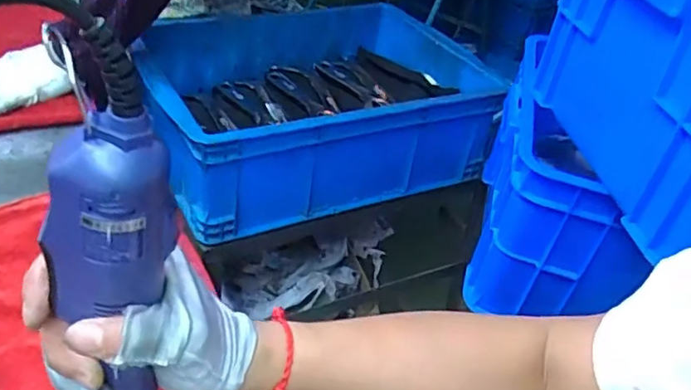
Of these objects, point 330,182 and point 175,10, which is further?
point 175,10

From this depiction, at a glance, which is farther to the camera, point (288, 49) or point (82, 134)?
point (288, 49)

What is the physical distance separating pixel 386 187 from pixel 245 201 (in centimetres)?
22.3

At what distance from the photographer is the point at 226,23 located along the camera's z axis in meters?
0.94

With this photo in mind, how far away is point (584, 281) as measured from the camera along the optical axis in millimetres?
600

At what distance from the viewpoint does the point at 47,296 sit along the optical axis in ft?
0.84

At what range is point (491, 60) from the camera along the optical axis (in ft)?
7.18

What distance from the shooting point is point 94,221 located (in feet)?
0.71

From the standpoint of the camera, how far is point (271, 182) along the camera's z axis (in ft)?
2.46

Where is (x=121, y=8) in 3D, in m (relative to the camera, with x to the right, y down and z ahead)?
(-0.274, -0.228, 0.710)

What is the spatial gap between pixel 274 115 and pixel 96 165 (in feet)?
2.32

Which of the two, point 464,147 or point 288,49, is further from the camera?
point 288,49

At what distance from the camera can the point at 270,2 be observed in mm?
2766

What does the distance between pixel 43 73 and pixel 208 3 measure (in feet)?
1.45

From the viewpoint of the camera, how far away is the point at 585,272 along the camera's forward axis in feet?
1.94

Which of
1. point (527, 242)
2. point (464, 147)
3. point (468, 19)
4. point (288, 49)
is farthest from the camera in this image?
point (468, 19)

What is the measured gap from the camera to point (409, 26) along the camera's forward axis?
100.7 centimetres

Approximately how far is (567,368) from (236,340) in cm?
20.1

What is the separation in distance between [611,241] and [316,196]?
0.38 metres

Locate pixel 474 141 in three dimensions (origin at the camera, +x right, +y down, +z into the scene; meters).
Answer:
(0.193, -0.081, 0.899)

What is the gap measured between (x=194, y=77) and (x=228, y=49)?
0.07 metres

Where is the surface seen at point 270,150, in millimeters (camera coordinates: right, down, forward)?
(-91, -54, 712)

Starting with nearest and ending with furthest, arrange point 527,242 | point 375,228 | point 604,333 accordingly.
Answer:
1. point 604,333
2. point 527,242
3. point 375,228
